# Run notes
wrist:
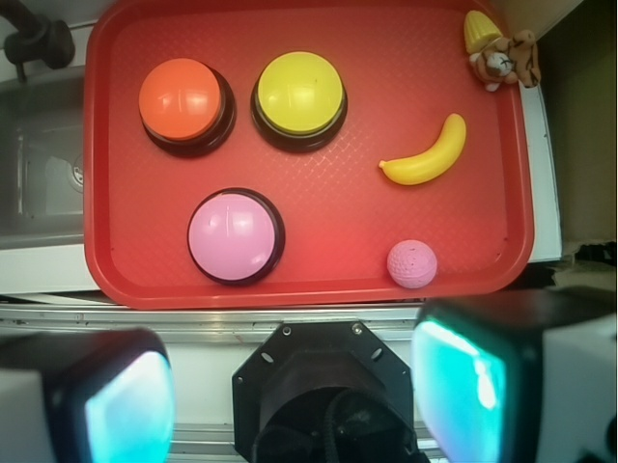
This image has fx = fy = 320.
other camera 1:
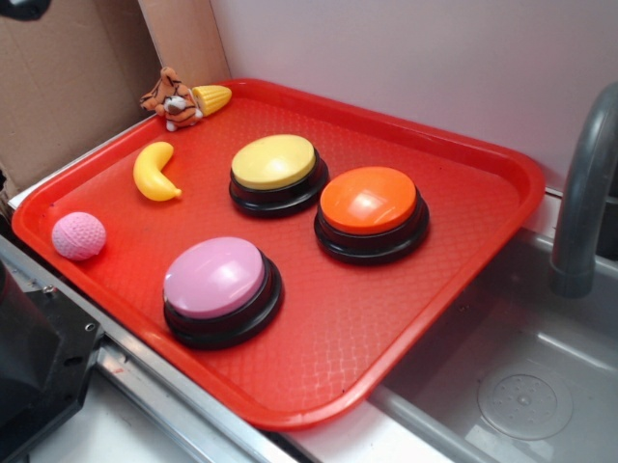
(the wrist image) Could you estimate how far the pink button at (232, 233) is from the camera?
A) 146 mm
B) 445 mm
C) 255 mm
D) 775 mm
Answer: C) 255 mm
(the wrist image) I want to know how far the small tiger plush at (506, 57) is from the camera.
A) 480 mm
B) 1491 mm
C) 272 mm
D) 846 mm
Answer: C) 272 mm
